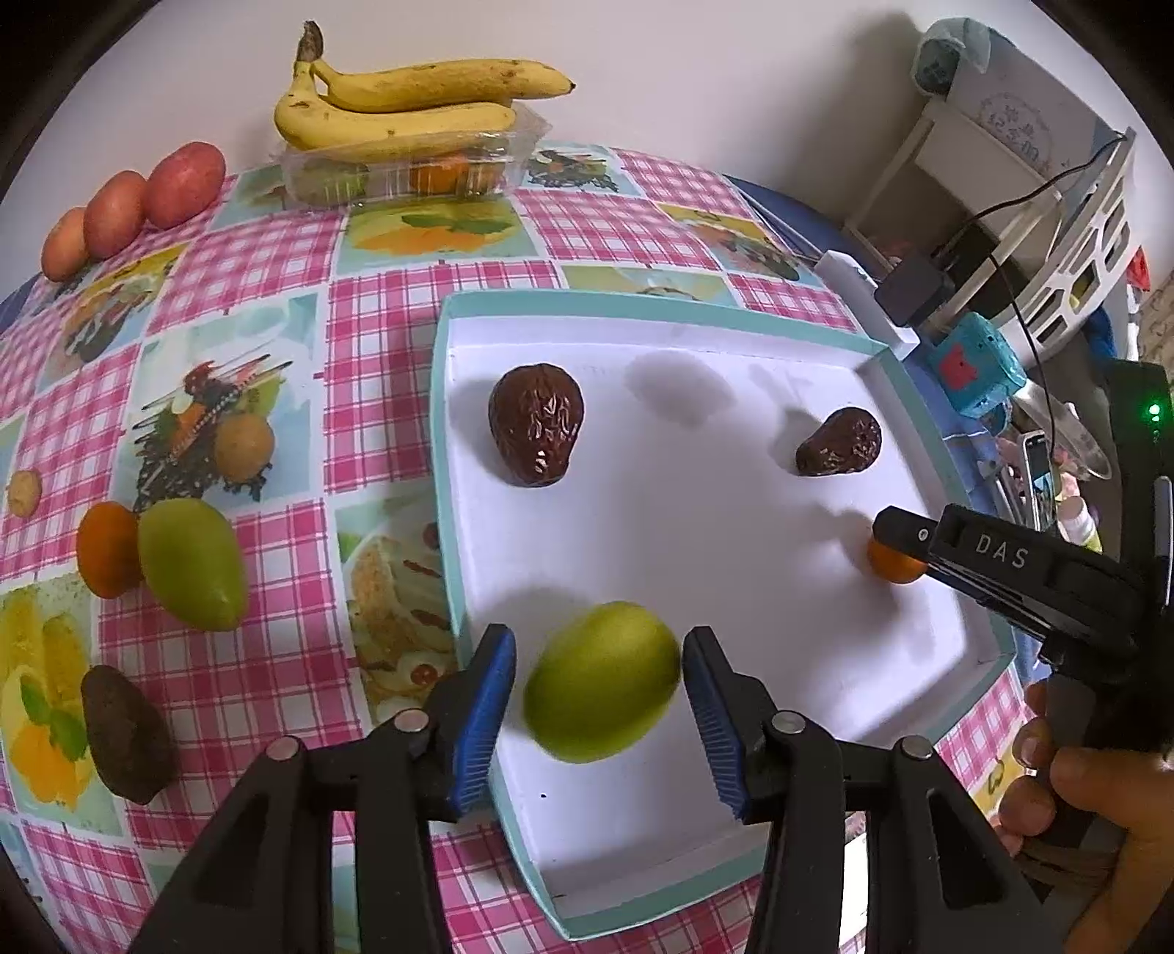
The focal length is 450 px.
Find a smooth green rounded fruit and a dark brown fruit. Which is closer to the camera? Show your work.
Smooth green rounded fruit: at (605, 677), depth ≈ 10.4 cm
Dark brown fruit: at (536, 402), depth ≈ 14.9 cm
Comparison: 10.4 < 14.9
Closer to the camera: smooth green rounded fruit
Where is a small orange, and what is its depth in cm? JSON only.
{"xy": [890, 564], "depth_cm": 18.5}
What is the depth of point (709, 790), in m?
0.137
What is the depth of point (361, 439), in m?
0.160
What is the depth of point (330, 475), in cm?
15.0
